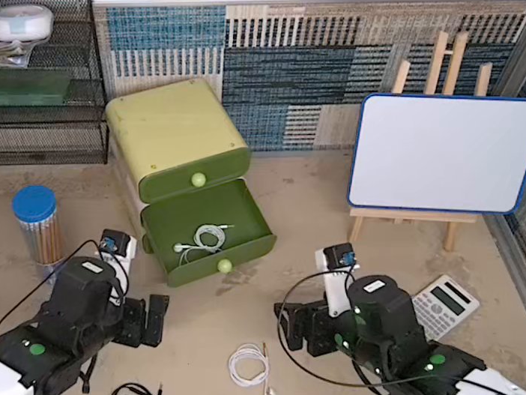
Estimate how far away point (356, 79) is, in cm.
113.9
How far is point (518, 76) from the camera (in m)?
1.10
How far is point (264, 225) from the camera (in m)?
0.98
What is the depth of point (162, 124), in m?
0.98
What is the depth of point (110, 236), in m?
0.72
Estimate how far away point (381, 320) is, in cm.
63.8
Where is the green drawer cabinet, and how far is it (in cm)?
(183, 160), 92.4 cm
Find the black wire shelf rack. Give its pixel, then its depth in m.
(50, 110), 1.165 m
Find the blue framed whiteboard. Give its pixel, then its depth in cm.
(475, 154), 96.4 cm
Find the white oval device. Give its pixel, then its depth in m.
(19, 23), 0.883 m
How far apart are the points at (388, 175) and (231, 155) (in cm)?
28.3
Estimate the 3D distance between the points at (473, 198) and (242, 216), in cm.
41.5
